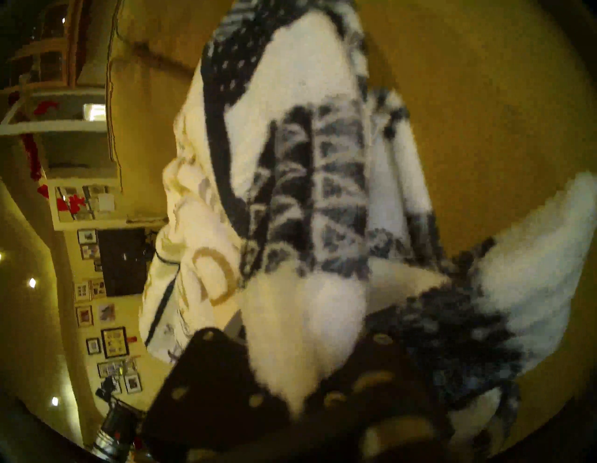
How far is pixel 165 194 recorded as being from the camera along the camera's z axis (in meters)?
0.779

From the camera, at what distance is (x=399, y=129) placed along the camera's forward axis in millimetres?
115

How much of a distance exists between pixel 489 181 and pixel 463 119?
0.034m

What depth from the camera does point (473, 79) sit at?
0.298ft

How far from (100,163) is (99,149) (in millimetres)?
217

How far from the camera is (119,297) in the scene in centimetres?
410.5

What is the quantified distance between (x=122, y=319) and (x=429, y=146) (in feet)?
18.109

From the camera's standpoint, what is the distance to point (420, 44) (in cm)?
10.7

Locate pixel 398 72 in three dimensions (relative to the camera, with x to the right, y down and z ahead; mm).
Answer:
(62, -92, 121)

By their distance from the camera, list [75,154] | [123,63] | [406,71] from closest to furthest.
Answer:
[406,71] < [123,63] < [75,154]

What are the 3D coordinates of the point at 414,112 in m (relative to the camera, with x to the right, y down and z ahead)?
(0.067, -0.065, 0.118)

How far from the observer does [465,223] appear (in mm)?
104

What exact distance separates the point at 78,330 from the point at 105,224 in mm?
2400

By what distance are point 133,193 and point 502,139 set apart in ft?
3.444

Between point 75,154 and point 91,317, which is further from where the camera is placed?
point 91,317

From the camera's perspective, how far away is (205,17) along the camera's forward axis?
0.339 meters

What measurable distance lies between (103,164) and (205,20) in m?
3.599

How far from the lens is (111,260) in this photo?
3796 millimetres

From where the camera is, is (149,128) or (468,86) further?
(149,128)

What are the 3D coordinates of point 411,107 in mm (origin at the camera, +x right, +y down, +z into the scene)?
(66, -68, 118)

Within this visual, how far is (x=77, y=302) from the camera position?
3.636 meters

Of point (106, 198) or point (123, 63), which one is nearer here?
point (123, 63)

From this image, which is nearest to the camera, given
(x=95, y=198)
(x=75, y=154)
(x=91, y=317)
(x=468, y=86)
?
(x=468, y=86)
